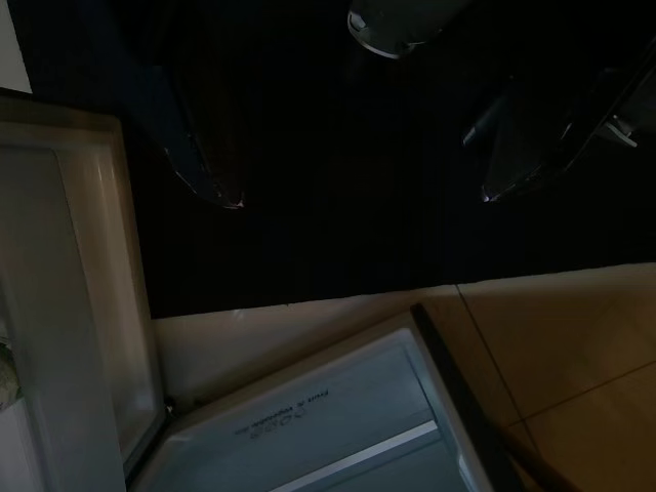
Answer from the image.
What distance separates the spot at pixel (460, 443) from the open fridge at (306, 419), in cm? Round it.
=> 25 cm.
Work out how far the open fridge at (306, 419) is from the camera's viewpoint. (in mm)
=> 560 mm.
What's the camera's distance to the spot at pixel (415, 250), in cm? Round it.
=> 68 cm.
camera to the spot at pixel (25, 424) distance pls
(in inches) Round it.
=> 12 in.
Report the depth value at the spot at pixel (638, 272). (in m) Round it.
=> 0.70 m.
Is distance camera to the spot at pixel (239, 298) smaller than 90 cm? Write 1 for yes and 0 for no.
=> 1
